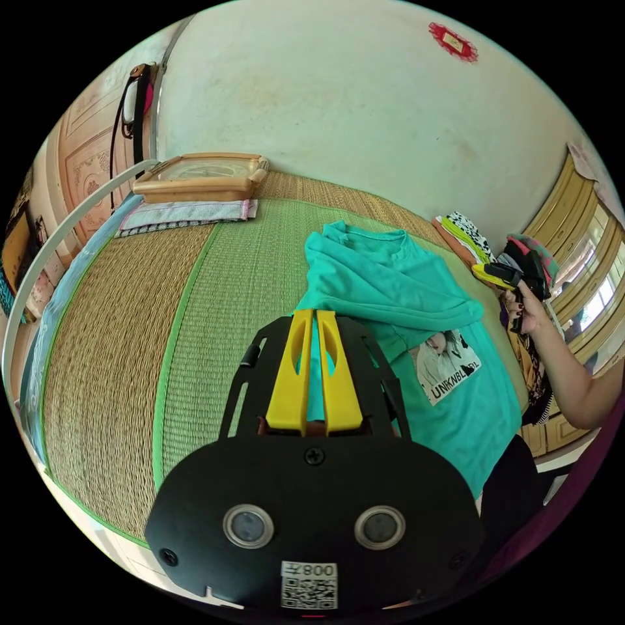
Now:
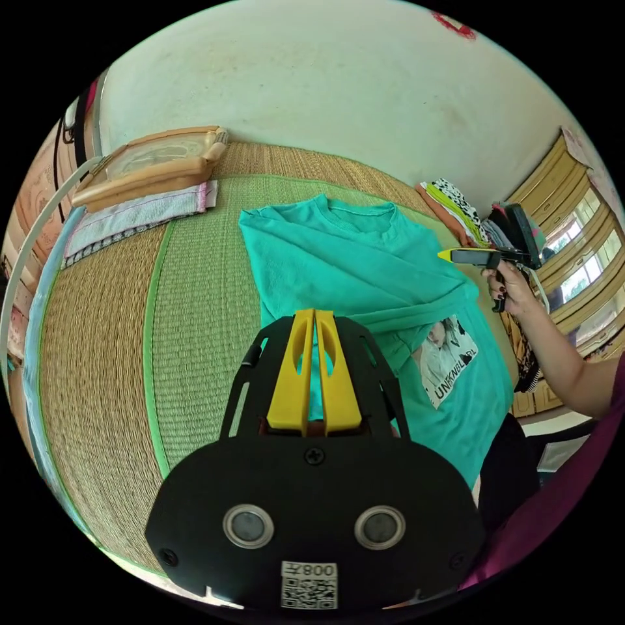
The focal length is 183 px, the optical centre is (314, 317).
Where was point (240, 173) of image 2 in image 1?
[276, 197]
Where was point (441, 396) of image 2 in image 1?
[438, 395]
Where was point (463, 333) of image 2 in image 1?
[465, 347]
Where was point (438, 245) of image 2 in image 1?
[446, 269]
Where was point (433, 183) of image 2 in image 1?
[448, 217]
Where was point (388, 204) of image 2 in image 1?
[400, 232]
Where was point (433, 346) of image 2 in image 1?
[432, 350]
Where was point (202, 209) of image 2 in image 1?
[245, 217]
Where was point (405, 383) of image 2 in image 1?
[400, 374]
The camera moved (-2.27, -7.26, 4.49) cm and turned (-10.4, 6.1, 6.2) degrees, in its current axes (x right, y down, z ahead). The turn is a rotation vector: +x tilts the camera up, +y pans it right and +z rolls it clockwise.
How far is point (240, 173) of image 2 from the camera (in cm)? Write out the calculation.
In image 1: (276, 197)
Lens distortion: too large to triangulate
Estimated depth: about 34.2 cm
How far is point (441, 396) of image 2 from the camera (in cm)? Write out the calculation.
In image 1: (438, 395)
Lens distortion: too large to triangulate
Estimated depth: about 25.5 cm
